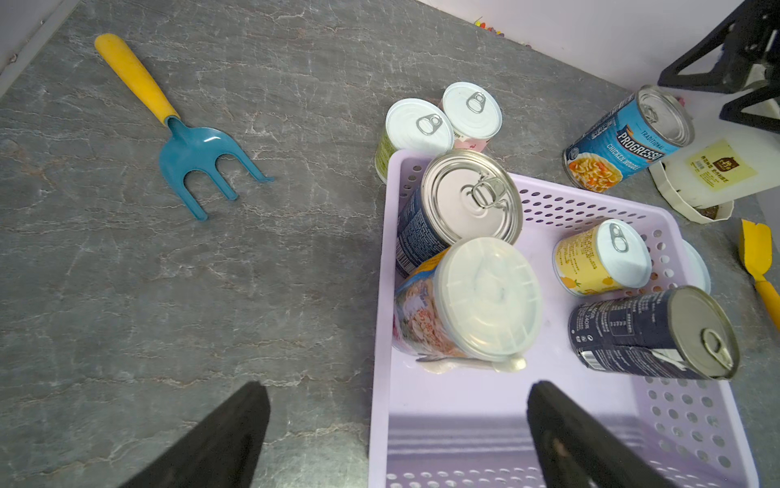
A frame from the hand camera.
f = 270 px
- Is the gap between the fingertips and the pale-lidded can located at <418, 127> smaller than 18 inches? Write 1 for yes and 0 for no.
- 1
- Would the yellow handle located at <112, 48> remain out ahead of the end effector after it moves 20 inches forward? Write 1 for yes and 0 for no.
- 0
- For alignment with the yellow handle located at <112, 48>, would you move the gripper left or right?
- I'd say left.
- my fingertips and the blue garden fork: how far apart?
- 11.7 inches.
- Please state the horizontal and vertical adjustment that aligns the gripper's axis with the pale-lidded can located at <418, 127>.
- You'd move 1.0 inches right and 2.2 inches up.
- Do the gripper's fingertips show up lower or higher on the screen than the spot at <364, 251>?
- The gripper's fingertips are lower in the photo.
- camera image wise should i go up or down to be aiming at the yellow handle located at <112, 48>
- Up.
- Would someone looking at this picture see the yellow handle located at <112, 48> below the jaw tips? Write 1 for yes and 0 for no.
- 0.
